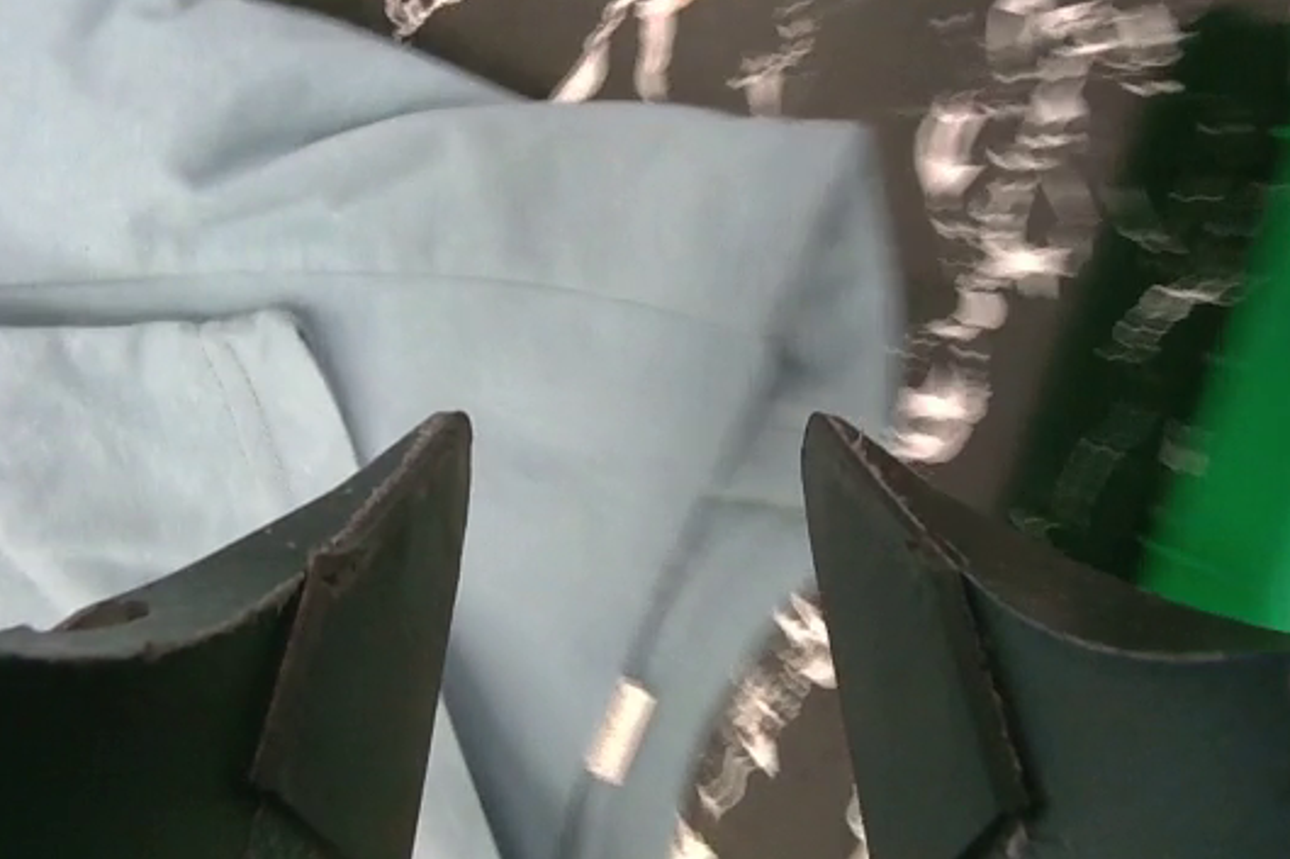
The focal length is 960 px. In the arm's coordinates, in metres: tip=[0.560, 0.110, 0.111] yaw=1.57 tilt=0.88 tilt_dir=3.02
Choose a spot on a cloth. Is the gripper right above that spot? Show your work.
Cloth: pixel (125, 164)
Where the gripper would land: (584, 385)
Offset right in the picture ≈ -0.108 m
Offset up in the picture ≈ 0.055 m
Picture right, in the arm's axes = (cos(yaw), sin(yaw)) = (cos(1.57), sin(1.57)) = (0.001, 1.000)
Picture up, in the arm's axes = (-sin(yaw), cos(yaw)) = (-1.000, 0.001)
Move = offset right · picture right + offset up · picture up = -0.108 · (0.001, 1.000) + 0.055 · (-1.000, 0.001) = (-0.055, -0.108) m
New position = tip + move = (0.560, 0.110) + (-0.055, -0.108) = (0.505, 0.002) m
Length of the move = √((-0.055)² + (-0.108)²) = 0.121 m
Lined up (within 0.02 m)? 0.121 ≥ 0.02, so no
